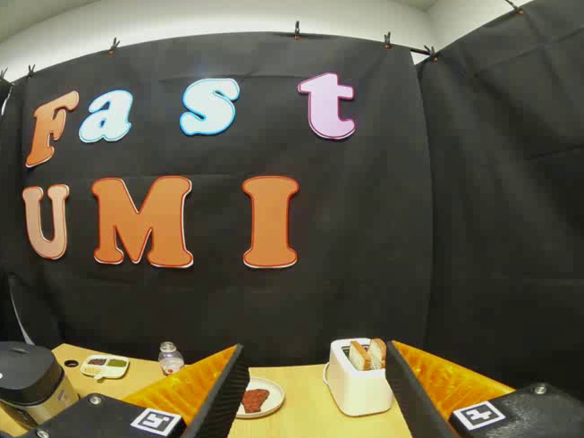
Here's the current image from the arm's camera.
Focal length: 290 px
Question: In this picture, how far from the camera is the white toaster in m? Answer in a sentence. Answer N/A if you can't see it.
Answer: The distance between the camera and the white toaster comes out to 0.477 m.

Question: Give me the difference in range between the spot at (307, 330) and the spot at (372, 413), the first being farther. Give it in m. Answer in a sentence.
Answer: The additional distance from the camera to the spot at (307, 330), beyond the spot at (372, 413), is 0.366 m.

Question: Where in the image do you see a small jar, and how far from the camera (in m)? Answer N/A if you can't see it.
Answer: (171, 357), 0.574 m

